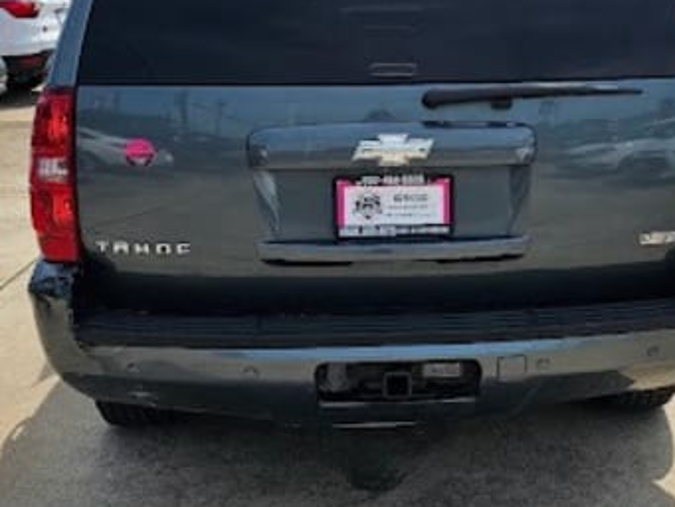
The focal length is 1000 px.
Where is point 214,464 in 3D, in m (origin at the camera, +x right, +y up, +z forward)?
(-0.40, -0.69, 3.42)

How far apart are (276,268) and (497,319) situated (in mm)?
605

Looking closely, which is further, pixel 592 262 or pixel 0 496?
pixel 0 496

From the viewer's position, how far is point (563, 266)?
2.69 metres

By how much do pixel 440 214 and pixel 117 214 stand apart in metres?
0.86

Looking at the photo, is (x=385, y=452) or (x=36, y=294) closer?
(x=36, y=294)

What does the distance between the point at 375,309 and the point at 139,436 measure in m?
1.29

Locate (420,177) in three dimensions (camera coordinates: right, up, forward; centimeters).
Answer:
(22, 20, 259)

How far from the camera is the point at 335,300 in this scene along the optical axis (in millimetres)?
2722

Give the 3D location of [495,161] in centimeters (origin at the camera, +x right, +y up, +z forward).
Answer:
(41, 24, 257)

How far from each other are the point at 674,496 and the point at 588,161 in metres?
1.19

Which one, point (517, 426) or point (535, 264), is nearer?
point (535, 264)

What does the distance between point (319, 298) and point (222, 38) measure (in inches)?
29.1

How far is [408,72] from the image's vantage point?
2568 millimetres

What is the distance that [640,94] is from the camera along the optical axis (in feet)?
8.50

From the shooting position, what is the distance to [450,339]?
2608 millimetres

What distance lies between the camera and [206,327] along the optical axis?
2694mm

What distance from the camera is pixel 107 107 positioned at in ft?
8.66

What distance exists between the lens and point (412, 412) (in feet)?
8.77

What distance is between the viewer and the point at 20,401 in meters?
3.95

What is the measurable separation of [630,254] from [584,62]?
0.54 meters
